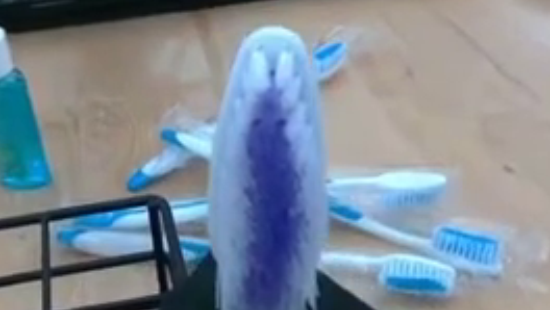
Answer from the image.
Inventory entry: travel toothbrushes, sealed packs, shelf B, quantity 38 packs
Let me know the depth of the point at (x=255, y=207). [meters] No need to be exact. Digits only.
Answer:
0.07
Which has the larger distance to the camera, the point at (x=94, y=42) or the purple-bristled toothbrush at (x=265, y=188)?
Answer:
point at (x=94, y=42)
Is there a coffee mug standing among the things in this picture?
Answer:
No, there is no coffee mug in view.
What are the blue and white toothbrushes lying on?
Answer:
a wooden surface
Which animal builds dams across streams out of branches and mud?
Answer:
Beavers build dams across streams out of branches and mud.
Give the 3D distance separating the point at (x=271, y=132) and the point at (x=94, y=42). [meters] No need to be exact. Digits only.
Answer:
0.45
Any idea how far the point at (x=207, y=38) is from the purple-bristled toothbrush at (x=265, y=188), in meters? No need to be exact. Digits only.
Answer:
0.44
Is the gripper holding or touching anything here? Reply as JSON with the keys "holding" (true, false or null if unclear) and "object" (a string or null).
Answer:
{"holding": true, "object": "toothbrush"}
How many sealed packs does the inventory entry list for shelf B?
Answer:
38 packs
